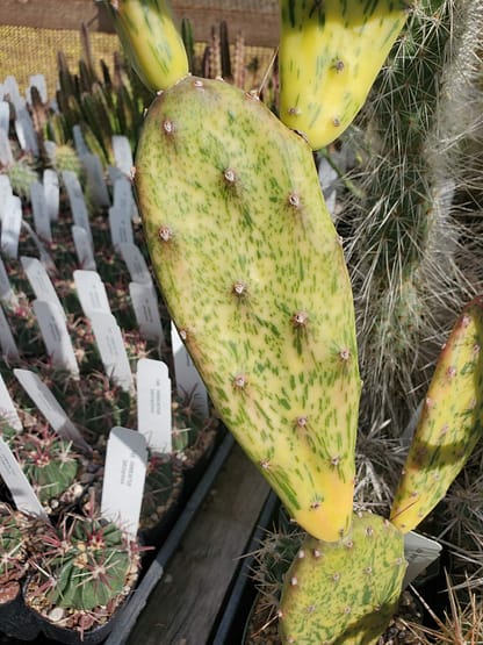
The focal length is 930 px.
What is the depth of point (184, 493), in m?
0.656
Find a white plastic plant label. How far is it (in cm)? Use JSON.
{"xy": [124, 478], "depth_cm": 55.5}
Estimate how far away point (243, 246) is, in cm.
40.1
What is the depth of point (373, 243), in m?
0.599
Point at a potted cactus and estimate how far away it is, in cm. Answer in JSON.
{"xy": [80, 578], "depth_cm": 55.1}
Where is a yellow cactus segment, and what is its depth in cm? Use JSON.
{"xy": [257, 289], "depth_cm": 40.6}
